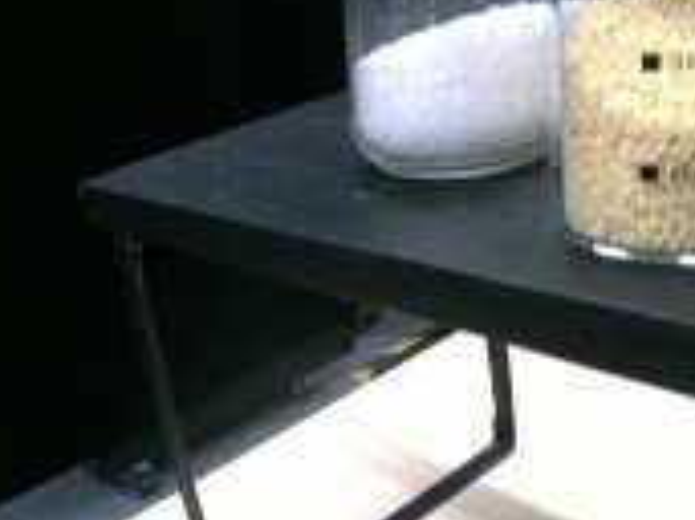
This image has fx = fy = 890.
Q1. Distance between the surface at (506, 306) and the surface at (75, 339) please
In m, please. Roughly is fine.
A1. 1.21m

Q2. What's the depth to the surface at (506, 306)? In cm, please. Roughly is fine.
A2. 19cm

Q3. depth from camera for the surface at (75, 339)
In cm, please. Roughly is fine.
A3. 131cm

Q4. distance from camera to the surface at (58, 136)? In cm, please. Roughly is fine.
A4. 124cm

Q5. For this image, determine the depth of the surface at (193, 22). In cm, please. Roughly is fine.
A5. 133cm

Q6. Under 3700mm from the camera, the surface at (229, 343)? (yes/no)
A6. yes

